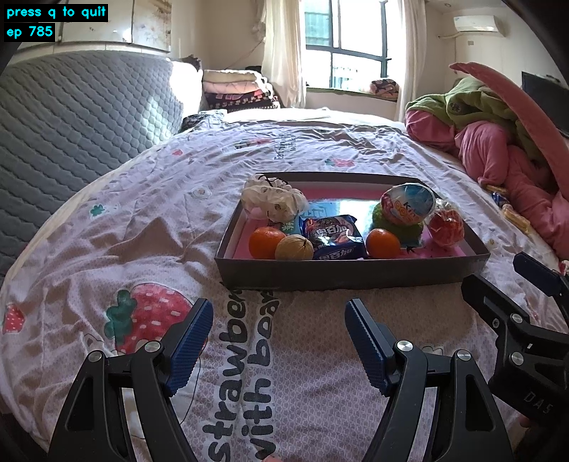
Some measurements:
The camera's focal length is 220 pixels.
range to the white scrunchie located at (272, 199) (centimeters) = 25.0
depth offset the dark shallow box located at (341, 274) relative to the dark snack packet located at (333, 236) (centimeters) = -3.2
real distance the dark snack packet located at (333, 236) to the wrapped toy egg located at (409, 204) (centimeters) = 9.3
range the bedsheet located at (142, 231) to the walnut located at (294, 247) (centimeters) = 22.1
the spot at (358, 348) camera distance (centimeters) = 9.0
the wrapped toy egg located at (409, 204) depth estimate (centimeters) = 20.5
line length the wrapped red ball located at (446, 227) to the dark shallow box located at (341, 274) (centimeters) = 14.2
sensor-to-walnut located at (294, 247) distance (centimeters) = 18.4
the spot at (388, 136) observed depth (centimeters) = 74.2
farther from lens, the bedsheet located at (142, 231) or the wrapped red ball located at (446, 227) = bedsheet
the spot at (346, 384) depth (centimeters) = 13.0
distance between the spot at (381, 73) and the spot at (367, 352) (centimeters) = 401.2
